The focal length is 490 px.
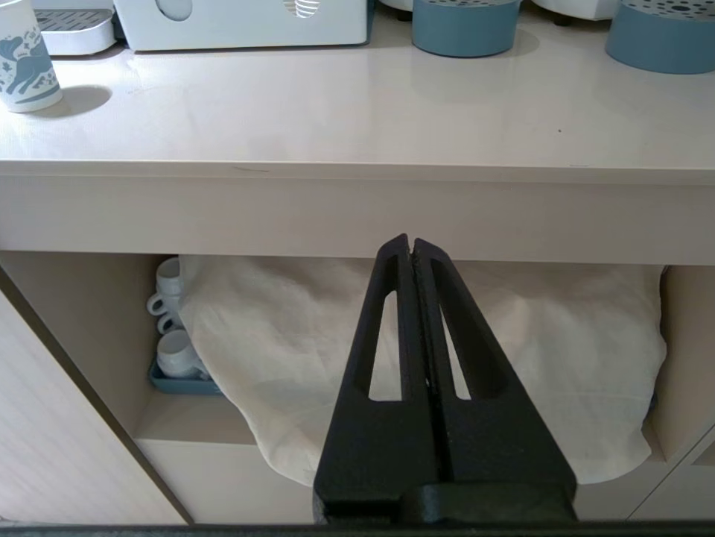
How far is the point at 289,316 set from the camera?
2.320ft

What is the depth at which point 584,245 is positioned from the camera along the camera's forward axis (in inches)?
16.35

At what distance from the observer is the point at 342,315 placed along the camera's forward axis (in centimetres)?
68.7

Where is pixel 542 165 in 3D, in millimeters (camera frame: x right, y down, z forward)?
(141, -79, 366)

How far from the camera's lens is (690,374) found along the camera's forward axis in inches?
25.08

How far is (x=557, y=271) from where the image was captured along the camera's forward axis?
66.2cm

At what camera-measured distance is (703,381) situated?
0.610 m

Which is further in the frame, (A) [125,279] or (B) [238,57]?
(A) [125,279]

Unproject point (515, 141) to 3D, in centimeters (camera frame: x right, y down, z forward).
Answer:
(12.9, -10.5, 39.4)

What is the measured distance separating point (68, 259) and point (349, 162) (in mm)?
421

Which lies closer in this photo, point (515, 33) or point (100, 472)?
point (515, 33)

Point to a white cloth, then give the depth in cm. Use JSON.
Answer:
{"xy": [528, 343], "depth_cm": 64.3}

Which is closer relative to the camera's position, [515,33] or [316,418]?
[515,33]

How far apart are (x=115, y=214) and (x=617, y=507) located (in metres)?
0.866

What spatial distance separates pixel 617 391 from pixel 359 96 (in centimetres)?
55.3

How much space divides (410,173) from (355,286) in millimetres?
319

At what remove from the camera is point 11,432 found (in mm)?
730

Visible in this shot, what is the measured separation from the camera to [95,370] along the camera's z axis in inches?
26.09
